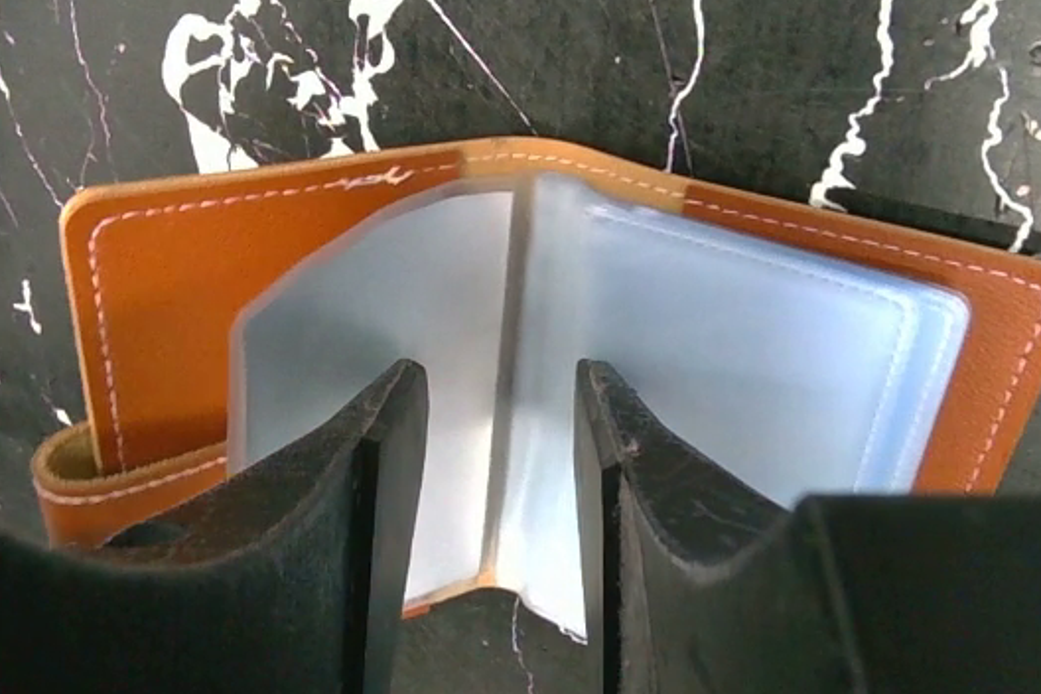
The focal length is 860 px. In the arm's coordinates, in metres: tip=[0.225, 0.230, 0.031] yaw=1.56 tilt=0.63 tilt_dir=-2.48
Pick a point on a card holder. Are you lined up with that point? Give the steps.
Card holder: pixel (505, 278)
Where the gripper would land if lowered vertically: (530, 341)
Error right in the image ≈ -0.004 m
Error up in the image ≈ 0.013 m
Image right, in the arm's axes = (cos(yaw), sin(yaw)) = (cos(1.56), sin(1.56)) = (0.011, 1.000)
Image up, in the arm's axes = (-sin(yaw), cos(yaw)) = (-1.000, 0.011)
Move = error right * image right + error up * image up = -0.004 * (0.011, 1.000) + 0.013 * (-1.000, 0.011) = (-0.013, -0.004) m
Target = tip + move = (0.225, 0.230) + (-0.013, -0.004) = (0.212, 0.226) m
Distance to move = sqrt((-0.013)^2 + (-0.004)^2) = 0.014 m
Lined up (within 0.02 m)? 0.014 < 0.02, so yes
